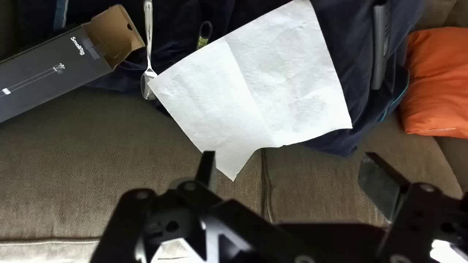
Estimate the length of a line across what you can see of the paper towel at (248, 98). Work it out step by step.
Actual span ~ 33.3 cm
Edges: (183, 130), (331, 59)
Span in pixels = sqrt((331 - 183)**2 + (130 - 59)**2) = 164 px
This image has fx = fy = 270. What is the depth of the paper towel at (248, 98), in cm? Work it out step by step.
Distance from the camera = focal length * actual span / span in pixels = 270 * 33.3 / 164 = 54.8 cm
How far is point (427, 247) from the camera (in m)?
0.07
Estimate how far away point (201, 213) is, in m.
0.10
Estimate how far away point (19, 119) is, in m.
0.54
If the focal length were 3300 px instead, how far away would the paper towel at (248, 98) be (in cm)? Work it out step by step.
Distance from the camera = focal length * actual span / span in pixels = 3300 * 33.3 / 164 = 670.1 cm
